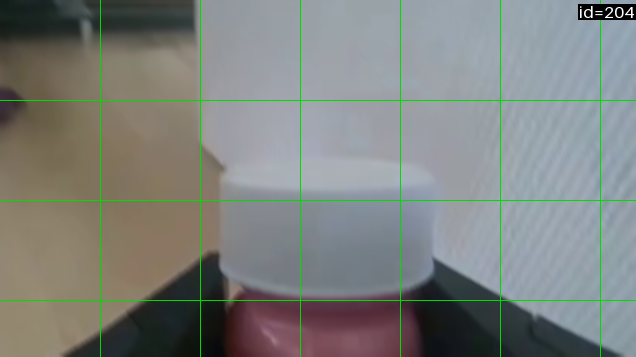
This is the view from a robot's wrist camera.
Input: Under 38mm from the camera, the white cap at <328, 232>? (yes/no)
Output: No.
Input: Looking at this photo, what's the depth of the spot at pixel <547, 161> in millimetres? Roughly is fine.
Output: 165mm.
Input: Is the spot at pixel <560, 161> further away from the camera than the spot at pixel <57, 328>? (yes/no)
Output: No.
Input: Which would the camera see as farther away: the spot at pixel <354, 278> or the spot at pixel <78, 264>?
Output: The spot at pixel <78, 264>.
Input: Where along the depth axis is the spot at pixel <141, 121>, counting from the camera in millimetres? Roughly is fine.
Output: 365mm.
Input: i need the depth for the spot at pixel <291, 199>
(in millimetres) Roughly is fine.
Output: 74mm.
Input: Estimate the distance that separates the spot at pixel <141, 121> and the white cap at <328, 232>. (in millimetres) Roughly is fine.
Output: 325mm.
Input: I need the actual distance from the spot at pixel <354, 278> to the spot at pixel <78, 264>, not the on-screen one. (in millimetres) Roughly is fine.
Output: 197mm.
